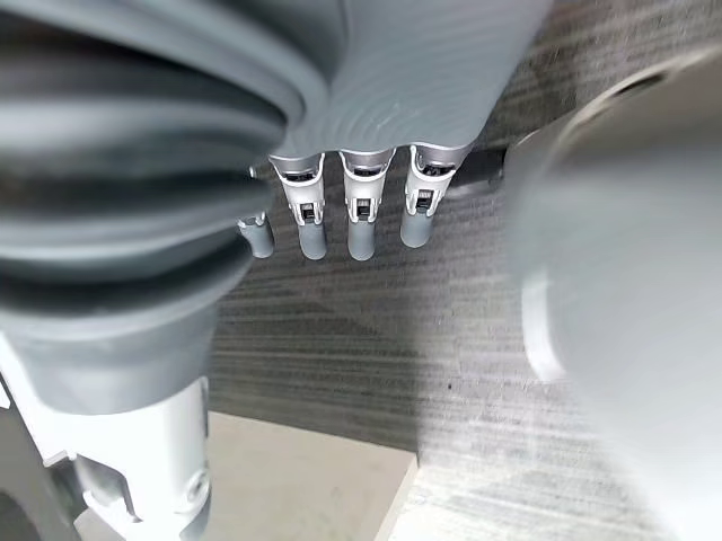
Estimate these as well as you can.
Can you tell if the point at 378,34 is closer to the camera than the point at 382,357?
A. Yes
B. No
A
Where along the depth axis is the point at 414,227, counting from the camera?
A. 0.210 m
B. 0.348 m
A
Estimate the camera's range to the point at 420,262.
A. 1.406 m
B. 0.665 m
B
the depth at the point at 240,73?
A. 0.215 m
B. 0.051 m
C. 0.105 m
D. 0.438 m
B
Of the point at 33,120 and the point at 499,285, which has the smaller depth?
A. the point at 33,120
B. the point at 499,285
A
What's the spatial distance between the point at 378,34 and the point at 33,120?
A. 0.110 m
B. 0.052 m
B
